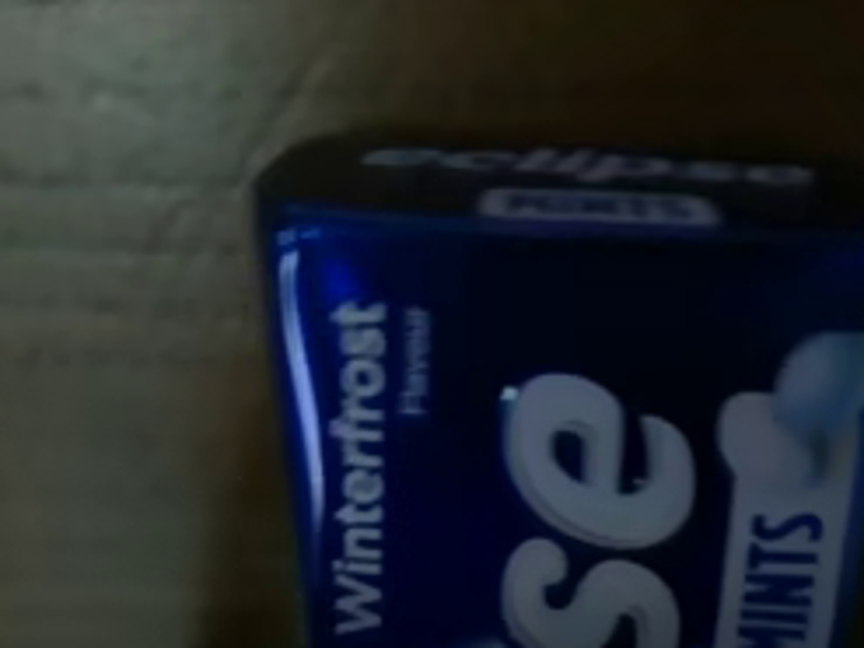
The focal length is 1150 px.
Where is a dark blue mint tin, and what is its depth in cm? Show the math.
Pixel: (592, 334)
Edges: (302, 544), (862, 544)
Size in the image = 862 - 302 = 560 px
True size ~ 3.5 cm
Depth = focal length * true size / size in the image = 1150 * 3.5 / 560 = 7.2 cm
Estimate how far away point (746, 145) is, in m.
0.083
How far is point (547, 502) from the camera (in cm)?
7.0
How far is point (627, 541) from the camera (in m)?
0.070
